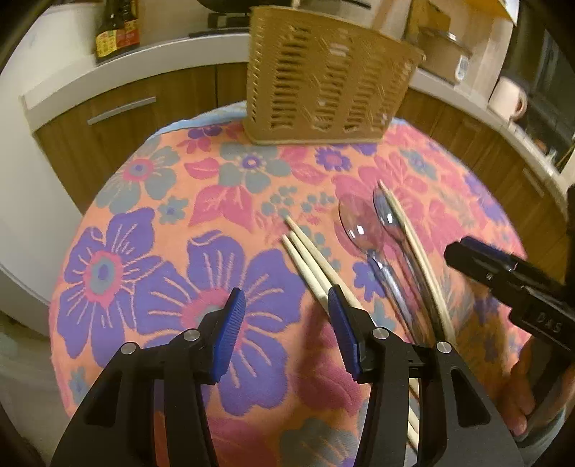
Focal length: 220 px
What is the depth separation between the surface at (267, 394) and the surface at (426, 118), the farther of the two?
A: 35.9 cm
B: 50.5 cm
A
I want to know how far the surface at (176, 330) is from the camera.
A: 11.0 cm
B: 17.3 cm
A
which is nearer, the surface at (377, 342) or the surface at (221, 381)
A: the surface at (221, 381)
B: the surface at (377, 342)
B
Tell me the distance from the viewpoint to the surface at (439, 305).
A: 28.8 cm
B: 13.6 cm
B
I need the actual distance from the surface at (267, 394) to the surface at (377, 342), not the on-screen one.
A: 12.7 cm
B: 7.0 cm
B
What's the as-the-crow-flies distance from the surface at (426, 118) to the surface at (176, 330)?
A: 260.4 cm
B: 134.1 cm
C: 35.6 cm
D: 69.1 cm
D
What's the range from the camera to the surface at (411, 357)?
A: 12.9 cm
B: 25.3 cm
C: 6.6 cm
D: 49.6 cm
C
